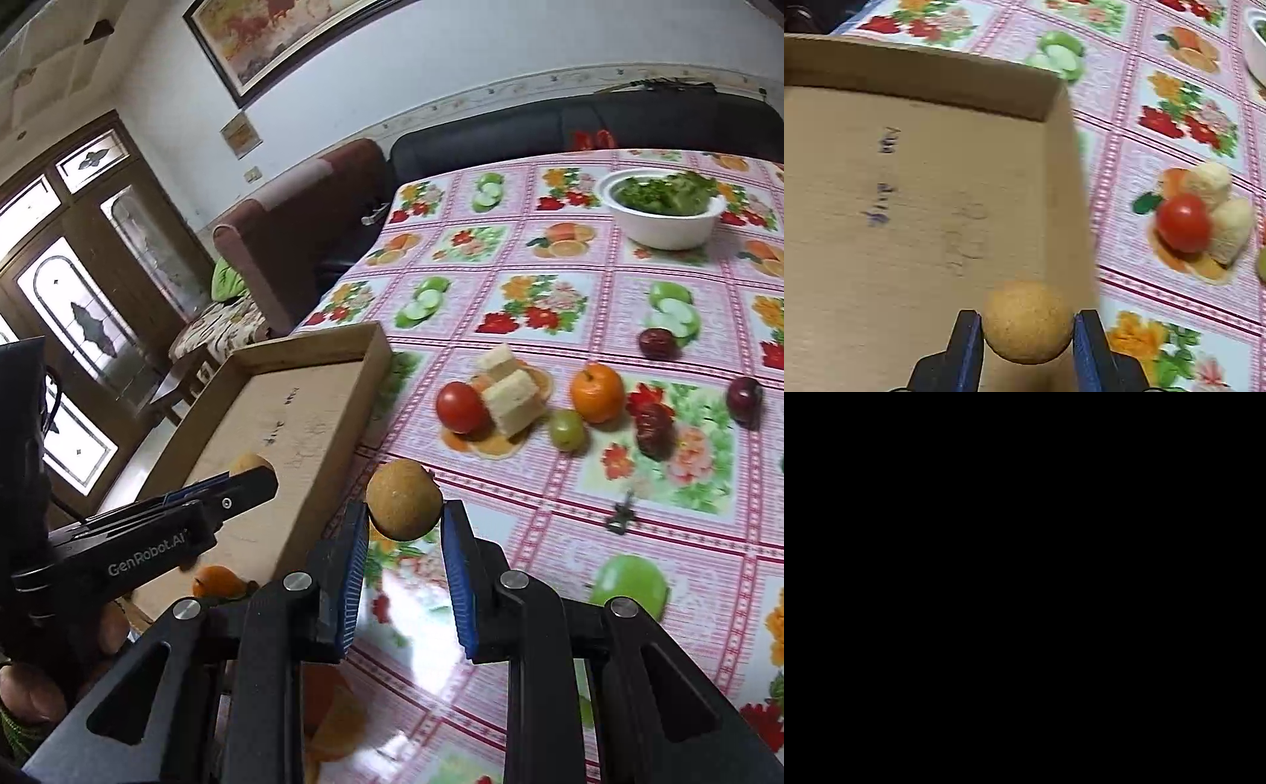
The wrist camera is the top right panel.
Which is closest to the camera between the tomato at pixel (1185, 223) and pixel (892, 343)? pixel (892, 343)
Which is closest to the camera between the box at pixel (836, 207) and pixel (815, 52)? the box at pixel (836, 207)
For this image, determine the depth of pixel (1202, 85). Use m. approx. 0.360 m
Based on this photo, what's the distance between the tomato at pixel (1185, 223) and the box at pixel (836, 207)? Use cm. approx. 18.9 cm
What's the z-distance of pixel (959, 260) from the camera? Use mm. approx. 192 mm
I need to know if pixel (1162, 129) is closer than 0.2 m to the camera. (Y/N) N
